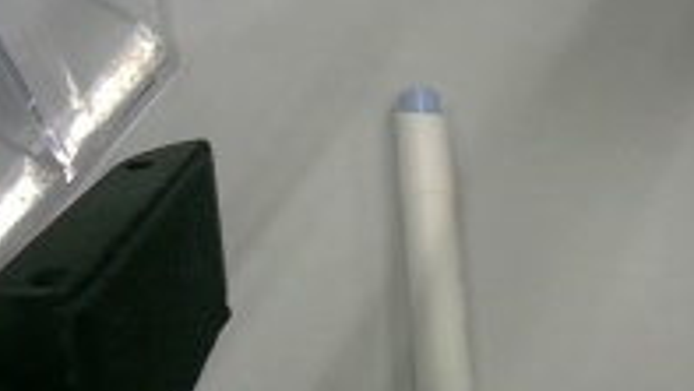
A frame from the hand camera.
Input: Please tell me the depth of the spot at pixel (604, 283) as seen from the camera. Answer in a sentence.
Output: The camera sees the spot at pixel (604, 283) at a depth of 18.4 centimeters.
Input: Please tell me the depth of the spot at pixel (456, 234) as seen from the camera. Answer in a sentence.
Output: The camera sees the spot at pixel (456, 234) at a depth of 17.7 centimeters.
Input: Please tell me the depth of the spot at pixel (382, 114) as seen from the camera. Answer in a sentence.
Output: The camera sees the spot at pixel (382, 114) at a depth of 19.6 centimeters.
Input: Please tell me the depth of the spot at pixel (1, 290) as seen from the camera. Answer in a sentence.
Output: The camera sees the spot at pixel (1, 290) at a depth of 7.3 centimeters.
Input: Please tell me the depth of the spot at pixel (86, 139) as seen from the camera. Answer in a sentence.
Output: The camera sees the spot at pixel (86, 139) at a depth of 17.6 centimeters.
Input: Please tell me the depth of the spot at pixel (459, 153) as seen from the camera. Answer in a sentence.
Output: The camera sees the spot at pixel (459, 153) at a depth of 19.4 centimeters.
